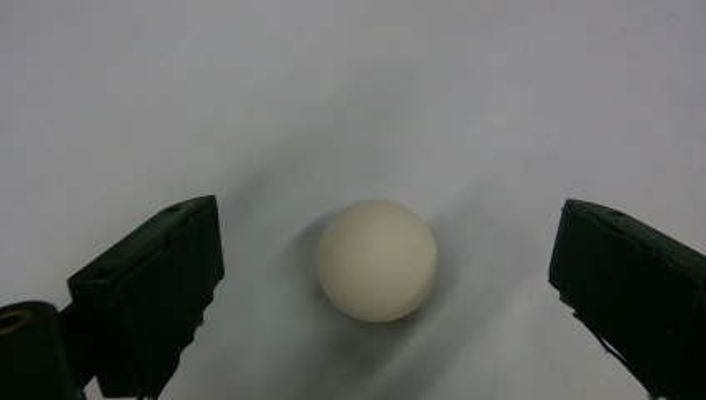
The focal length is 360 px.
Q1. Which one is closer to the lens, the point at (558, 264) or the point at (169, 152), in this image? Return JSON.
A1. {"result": "point at (558, 264)"}

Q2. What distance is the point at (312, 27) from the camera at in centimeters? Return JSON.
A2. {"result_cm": 17.7}

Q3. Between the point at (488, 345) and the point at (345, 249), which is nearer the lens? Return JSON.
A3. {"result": "point at (345, 249)"}

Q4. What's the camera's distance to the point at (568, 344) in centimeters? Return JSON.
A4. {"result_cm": 13.2}

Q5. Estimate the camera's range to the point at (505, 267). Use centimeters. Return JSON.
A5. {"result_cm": 14.1}

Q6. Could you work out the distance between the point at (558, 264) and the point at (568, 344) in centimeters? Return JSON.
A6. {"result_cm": 6.7}

